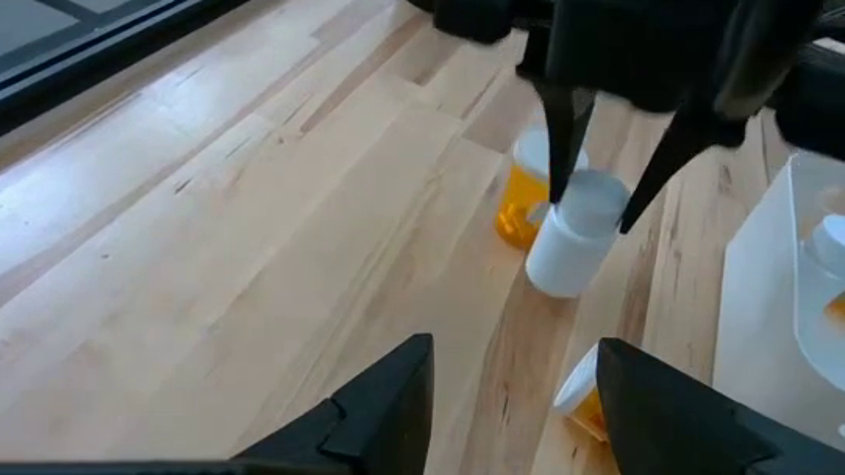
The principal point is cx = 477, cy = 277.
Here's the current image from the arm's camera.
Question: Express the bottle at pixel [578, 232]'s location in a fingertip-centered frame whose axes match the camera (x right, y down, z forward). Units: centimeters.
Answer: (4.3, -4.2, 15.6)

